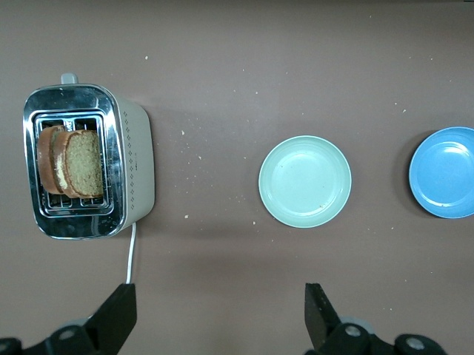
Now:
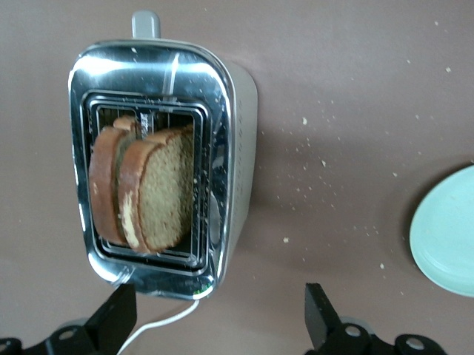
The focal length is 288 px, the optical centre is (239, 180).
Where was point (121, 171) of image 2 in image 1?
[55, 144]
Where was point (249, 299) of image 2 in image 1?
[169, 272]
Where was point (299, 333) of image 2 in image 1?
[211, 292]
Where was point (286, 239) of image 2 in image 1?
[186, 216]
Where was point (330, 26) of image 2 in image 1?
[187, 76]
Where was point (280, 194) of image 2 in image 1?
[176, 184]
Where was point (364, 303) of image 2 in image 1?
[250, 255]
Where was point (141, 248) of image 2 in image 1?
[69, 188]
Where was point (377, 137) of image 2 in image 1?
[228, 136]
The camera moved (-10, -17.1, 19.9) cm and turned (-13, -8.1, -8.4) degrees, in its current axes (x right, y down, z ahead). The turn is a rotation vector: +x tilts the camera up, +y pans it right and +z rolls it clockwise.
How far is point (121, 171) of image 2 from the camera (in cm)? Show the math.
Match in image 1: (55, 144)
Lens distortion: small
Without the rotation = (55, 144) rotated by (13, 8.1, 8.4) degrees = (110, 56)
Parallax in y = 56 - 171 = -115 px
Pixels from centre = 56 - 180 = -124 px
Depth = (focal length · move down - pixels from centre · move ahead) / parallax = (288 · (-17.1) - (-124) · 19.9) / (-115) = (-4924.8 - (-2467.6)) / (-115) = -2457.2 / (-115) = 21.4 cm
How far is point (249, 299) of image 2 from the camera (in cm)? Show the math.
Match in image 1: (169, 272)
Lens distortion: small
Without the rotation = (169, 272) rotated by (13, 8.1, 8.4) degrees = (206, 195)
Parallax in y = 195 - 299 = -104 px
Pixels from centre = 195 - 180 = 15 px
Depth = (focal length · move down - pixels from centre · move ahead) / parallax = (288 · (-17.1) - 15 · 19.9) / (-104) = (-4924.8 - 298.5) / (-104) = -5223.3 / (-104) = 50.2 cm
